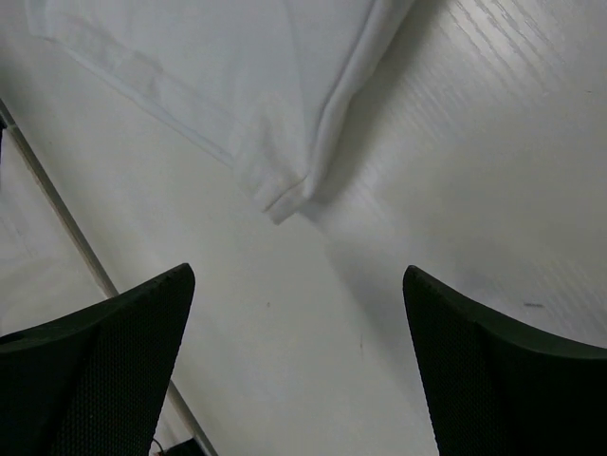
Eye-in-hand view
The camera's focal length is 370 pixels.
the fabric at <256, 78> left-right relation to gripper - left
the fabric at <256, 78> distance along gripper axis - 0.115 metres
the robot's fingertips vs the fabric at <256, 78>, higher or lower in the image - lower
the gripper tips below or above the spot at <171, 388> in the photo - above
